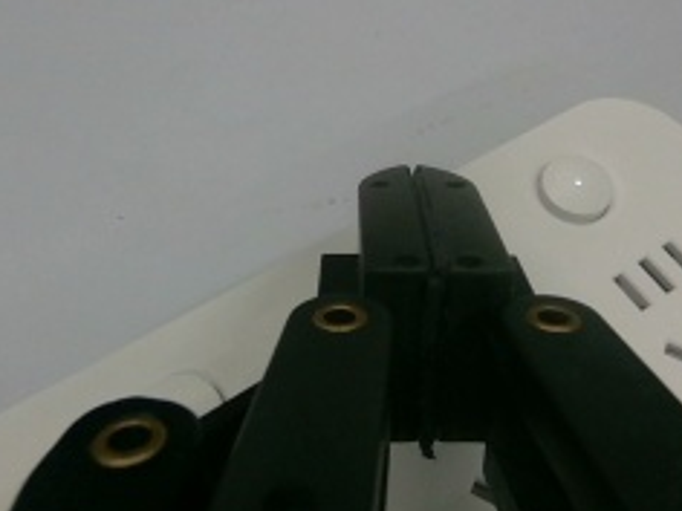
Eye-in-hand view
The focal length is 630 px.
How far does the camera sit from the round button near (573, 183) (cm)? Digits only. 12.5
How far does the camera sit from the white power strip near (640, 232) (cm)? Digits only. 12.2
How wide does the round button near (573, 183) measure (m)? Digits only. 0.015
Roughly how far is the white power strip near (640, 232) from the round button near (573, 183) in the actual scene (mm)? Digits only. 16
